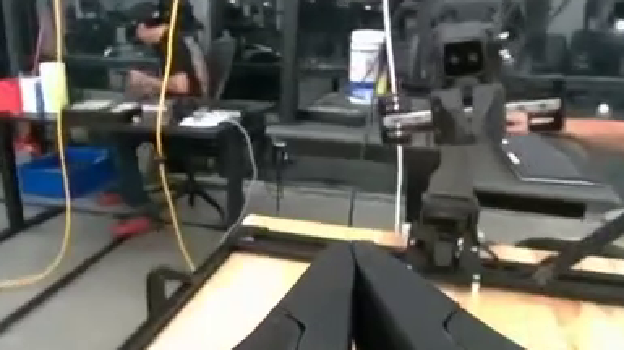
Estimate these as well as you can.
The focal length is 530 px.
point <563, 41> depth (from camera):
341.8 cm
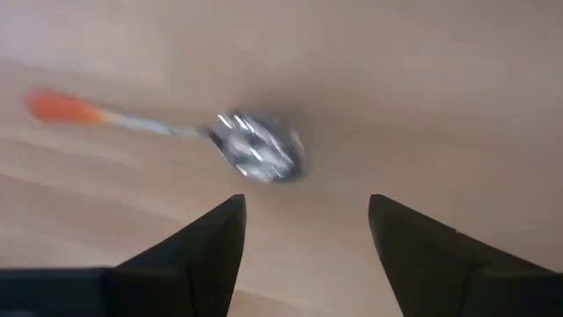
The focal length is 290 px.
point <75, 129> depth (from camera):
20.4 cm
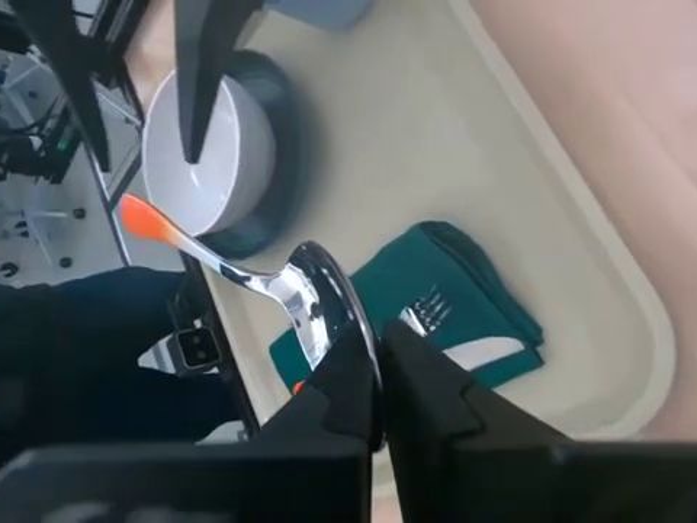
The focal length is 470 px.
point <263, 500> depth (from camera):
3.4 cm
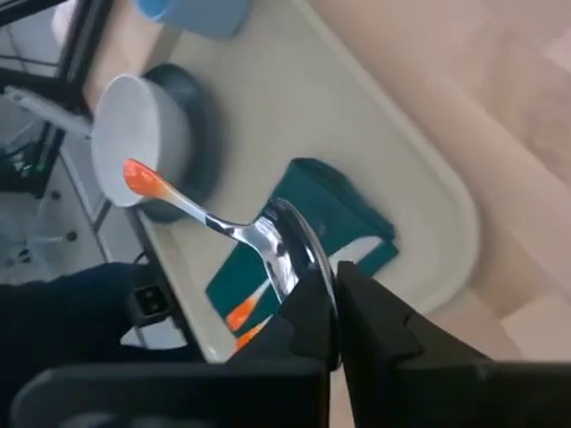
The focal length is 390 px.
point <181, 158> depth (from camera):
42.7 cm
